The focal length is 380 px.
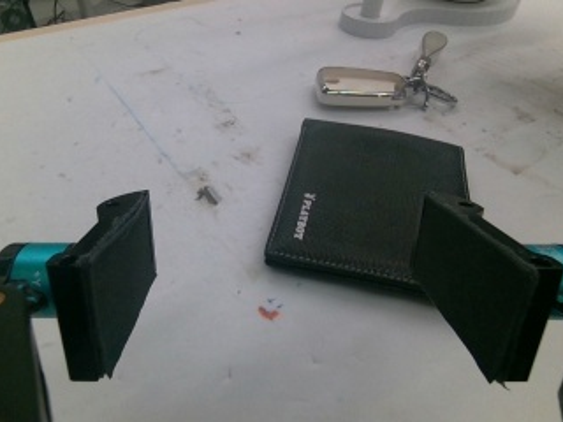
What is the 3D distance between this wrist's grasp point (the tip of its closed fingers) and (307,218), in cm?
8.3

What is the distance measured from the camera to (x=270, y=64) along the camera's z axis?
0.337 meters

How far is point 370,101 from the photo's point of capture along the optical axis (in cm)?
28.5

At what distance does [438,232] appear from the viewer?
0.099 meters

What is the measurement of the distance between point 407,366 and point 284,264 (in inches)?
2.65

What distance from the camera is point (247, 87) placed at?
30.6 centimetres

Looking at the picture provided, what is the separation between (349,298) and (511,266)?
0.363ft

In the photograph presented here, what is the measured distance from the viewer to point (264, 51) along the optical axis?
0.353 metres

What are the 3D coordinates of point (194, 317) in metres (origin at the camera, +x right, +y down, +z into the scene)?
(-0.039, 0.047, 0.167)

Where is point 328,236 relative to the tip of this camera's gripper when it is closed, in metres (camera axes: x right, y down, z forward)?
(0.022, 0.010, 0.075)

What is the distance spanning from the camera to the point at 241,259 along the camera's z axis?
191mm

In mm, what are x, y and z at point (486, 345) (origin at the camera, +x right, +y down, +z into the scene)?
(42, 28, 83)

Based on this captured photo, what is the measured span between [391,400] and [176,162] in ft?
0.569

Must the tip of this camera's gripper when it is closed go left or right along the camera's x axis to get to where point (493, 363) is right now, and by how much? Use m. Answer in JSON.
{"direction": "right", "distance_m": 0.042}

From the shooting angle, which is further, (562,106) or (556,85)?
(556,85)

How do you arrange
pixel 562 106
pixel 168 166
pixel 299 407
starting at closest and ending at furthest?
1. pixel 299 407
2. pixel 168 166
3. pixel 562 106

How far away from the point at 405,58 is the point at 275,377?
12.37 inches

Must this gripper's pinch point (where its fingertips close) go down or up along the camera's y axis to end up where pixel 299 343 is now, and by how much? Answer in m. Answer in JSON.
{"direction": "down", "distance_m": 0.055}

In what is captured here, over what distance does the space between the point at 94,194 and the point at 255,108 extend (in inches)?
5.28

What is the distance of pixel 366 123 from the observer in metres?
0.282

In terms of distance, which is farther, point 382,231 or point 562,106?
point 562,106

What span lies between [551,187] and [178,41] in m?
0.323

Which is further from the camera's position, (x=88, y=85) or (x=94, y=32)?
(x=94, y=32)

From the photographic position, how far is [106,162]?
0.763 feet

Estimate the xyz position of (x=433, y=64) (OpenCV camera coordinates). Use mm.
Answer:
(136, -133, 355)

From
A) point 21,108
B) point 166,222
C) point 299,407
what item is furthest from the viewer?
point 21,108

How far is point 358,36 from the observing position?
389 millimetres
